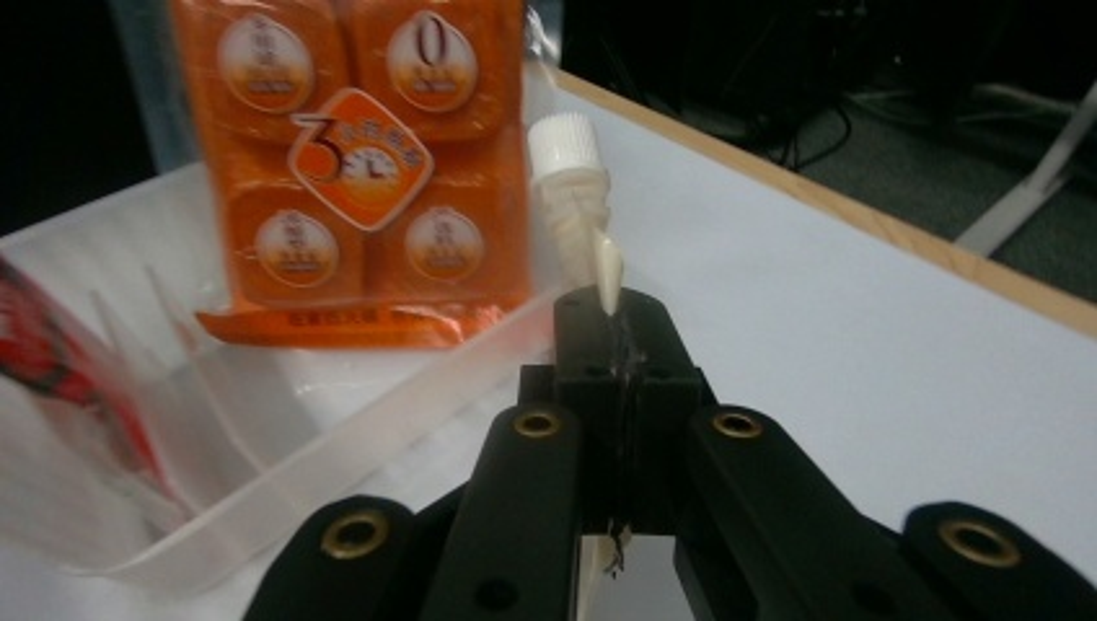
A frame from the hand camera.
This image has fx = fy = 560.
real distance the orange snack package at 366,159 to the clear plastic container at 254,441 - 14.1 cm.
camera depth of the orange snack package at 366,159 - 24.7 cm.
